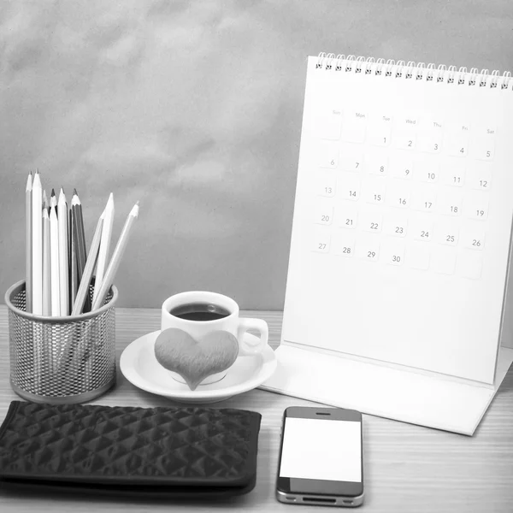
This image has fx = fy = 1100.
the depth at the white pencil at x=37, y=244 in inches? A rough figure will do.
34 inches.
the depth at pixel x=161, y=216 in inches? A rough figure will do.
41 inches.
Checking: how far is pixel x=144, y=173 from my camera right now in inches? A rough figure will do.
40 inches.
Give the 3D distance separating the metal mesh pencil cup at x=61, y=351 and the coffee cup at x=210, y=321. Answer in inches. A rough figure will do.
5 inches.
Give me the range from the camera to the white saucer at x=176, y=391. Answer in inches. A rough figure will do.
34 inches.
